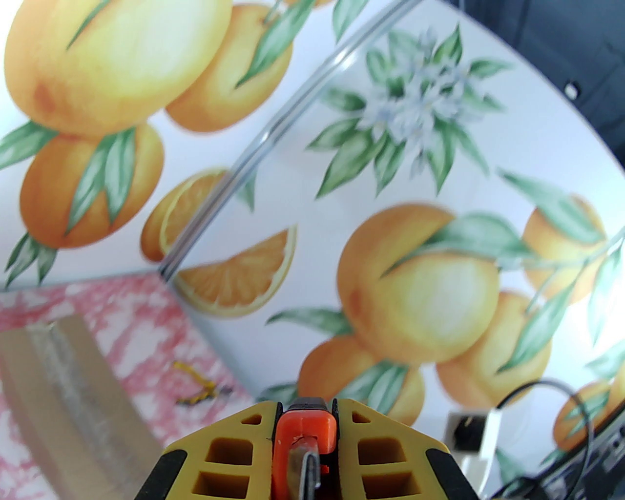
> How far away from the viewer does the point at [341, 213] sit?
About 0.624 m
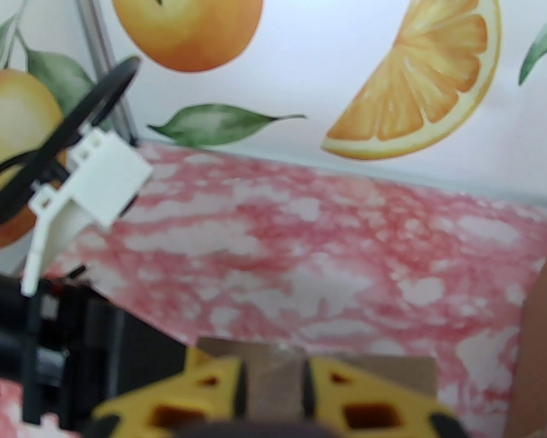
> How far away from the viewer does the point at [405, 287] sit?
About 0.419 m
